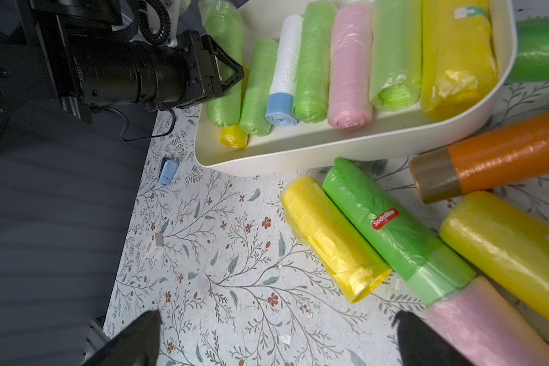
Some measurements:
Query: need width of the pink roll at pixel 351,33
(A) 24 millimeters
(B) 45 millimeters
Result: B
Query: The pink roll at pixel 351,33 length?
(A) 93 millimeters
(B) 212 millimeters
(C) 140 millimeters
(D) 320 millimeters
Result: C
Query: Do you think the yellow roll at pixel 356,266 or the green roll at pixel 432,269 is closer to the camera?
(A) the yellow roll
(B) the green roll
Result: B
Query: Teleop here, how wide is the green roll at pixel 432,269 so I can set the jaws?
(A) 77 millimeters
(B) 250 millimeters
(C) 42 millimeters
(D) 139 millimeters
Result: C
